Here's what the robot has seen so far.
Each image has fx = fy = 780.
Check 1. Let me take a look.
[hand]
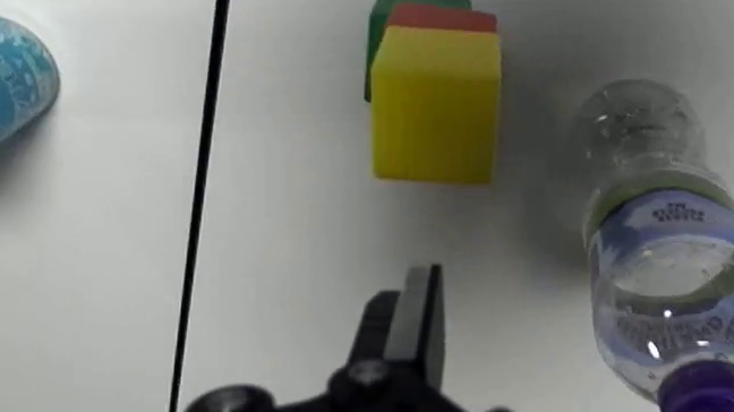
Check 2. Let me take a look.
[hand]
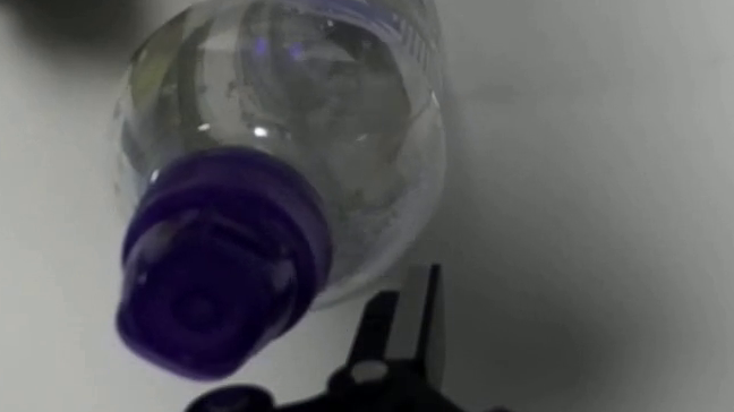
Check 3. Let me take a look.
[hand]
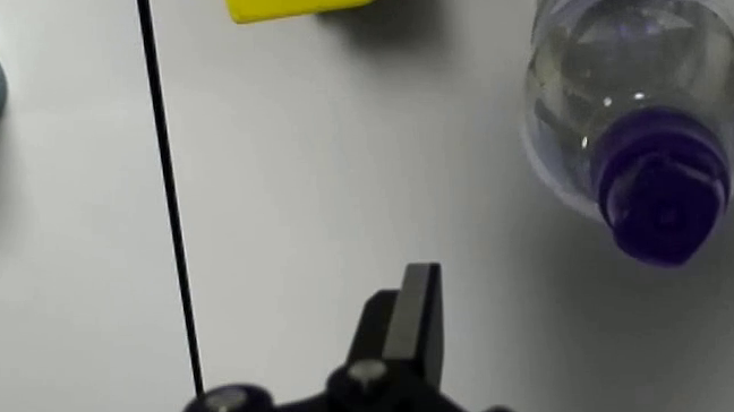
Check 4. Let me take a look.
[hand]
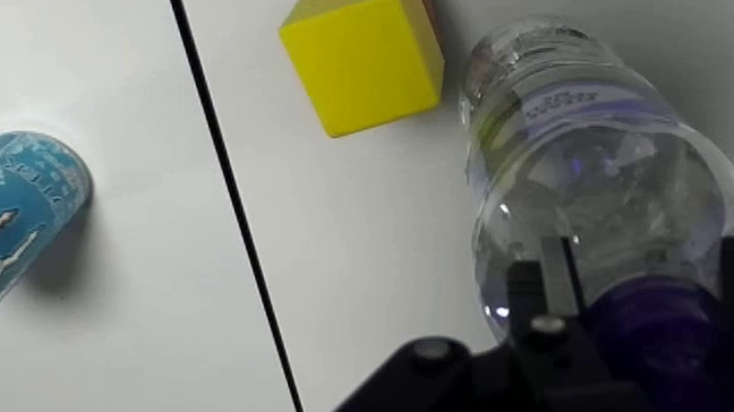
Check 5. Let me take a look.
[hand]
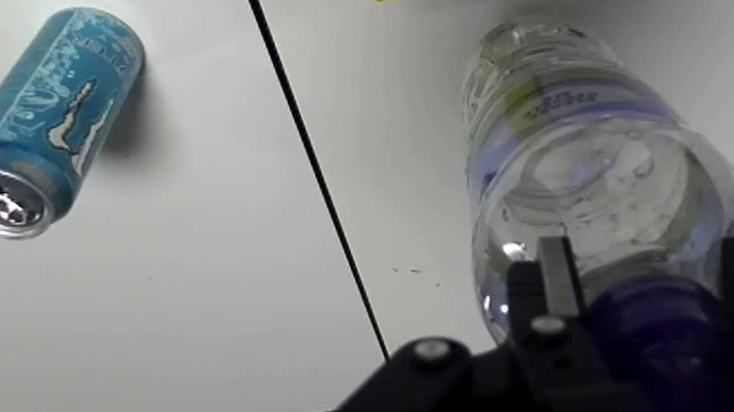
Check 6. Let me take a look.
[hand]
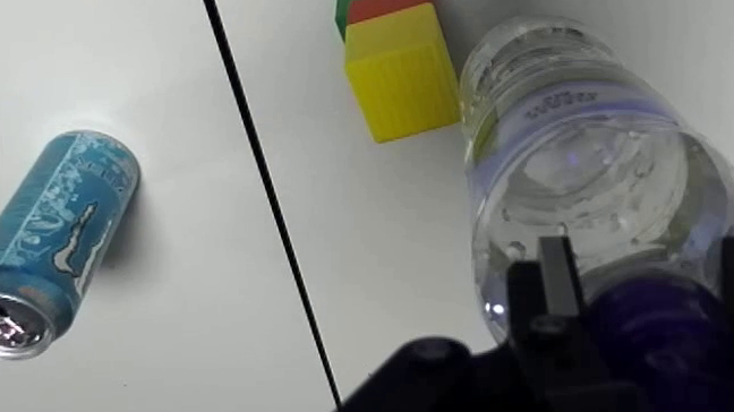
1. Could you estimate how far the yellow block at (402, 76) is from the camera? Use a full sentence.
The yellow block at (402, 76) is at a depth of 0.393 meters.
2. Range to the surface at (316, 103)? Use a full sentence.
Seen from the camera, the surface at (316, 103) lies at a depth of 0.576 meters.
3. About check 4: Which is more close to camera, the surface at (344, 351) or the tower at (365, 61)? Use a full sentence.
Between the surface at (344, 351) and the tower at (365, 61), the one closer to the camera is the tower at (365, 61).
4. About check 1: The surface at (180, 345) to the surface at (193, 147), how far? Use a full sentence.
Measured in 3D, the distance from the surface at (180, 345) to the surface at (193, 147) is 0.172 meters.
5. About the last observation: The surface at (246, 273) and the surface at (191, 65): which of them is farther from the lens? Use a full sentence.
From the camera's viewpoint, the farther of the surface at (246, 273) and the surface at (191, 65) is the surface at (246, 273).
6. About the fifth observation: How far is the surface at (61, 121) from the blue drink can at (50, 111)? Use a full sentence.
A string stretched from the surface at (61, 121) to the blue drink can at (50, 111) would measure 0.008 meters.
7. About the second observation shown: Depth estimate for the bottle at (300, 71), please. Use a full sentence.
The distance between the lens and the bottle at (300, 71) is 0.160 meters.
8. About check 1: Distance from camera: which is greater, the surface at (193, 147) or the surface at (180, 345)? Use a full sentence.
Measured from the camera, the farther of the surface at (193, 147) and the surface at (180, 345) is the surface at (180, 345).
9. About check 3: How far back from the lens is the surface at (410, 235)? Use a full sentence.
From the lens, the surface at (410, 235) is about 0.467 meters away.
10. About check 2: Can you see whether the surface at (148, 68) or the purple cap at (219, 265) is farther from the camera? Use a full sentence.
Comparing the surface at (148, 68) with the purple cap at (219, 265), the object at greater depth is the surface at (148, 68).
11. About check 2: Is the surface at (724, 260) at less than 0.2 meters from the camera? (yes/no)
no
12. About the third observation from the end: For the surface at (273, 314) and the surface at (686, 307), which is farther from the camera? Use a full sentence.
Between the surface at (273, 314) and the surface at (686, 307), the object deeper in the scene is the surface at (273, 314).
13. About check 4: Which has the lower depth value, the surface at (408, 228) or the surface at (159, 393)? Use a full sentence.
Depth-wise, of the surface at (408, 228) and the surface at (159, 393), the nearer is the surface at (408, 228).
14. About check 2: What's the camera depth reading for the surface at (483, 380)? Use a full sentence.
From where the picture was taken, the surface at (483, 380) is about 0.419 meters away.
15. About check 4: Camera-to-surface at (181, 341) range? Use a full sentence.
The camera is separated from the surface at (181, 341) by 0.602 meters.
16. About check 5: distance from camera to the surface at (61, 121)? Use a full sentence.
The camera is separated from the surface at (61, 121) by 0.483 meters.
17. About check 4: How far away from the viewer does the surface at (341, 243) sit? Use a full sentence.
The camera's distance to the surface at (341, 243) comes out to 0.536 meters.
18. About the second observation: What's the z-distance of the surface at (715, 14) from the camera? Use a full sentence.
The surface at (715, 14) appears at a camera distance of 0.334 meters.
